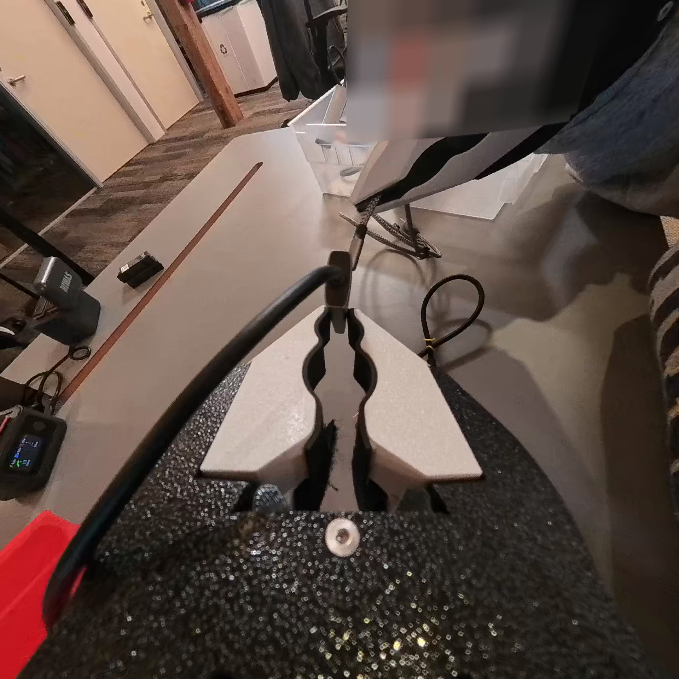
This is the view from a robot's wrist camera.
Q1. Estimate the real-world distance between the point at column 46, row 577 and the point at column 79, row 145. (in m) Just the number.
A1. 4.423

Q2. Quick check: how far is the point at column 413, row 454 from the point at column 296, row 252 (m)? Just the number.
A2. 0.363

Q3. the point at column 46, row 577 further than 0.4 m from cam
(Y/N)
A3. N

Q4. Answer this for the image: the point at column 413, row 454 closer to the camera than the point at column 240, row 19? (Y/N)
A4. Y

